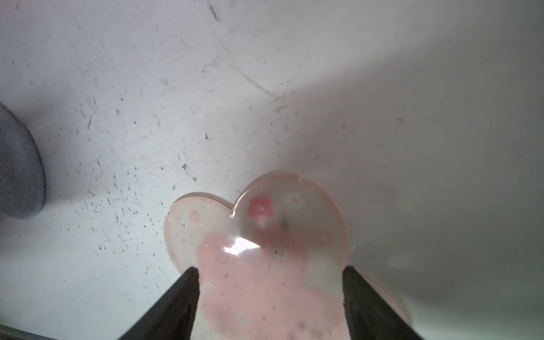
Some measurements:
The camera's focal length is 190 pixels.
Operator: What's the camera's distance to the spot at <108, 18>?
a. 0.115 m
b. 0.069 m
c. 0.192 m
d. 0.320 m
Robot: a. 0.115 m
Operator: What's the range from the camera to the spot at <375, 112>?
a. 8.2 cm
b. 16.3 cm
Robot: a. 8.2 cm
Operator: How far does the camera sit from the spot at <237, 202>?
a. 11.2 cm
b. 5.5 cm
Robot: a. 11.2 cm
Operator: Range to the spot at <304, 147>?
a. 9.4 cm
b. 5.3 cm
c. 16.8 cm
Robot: a. 9.4 cm
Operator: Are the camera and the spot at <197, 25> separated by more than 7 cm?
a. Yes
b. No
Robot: a. Yes
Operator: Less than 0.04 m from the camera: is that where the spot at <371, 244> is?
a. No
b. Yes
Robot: a. No
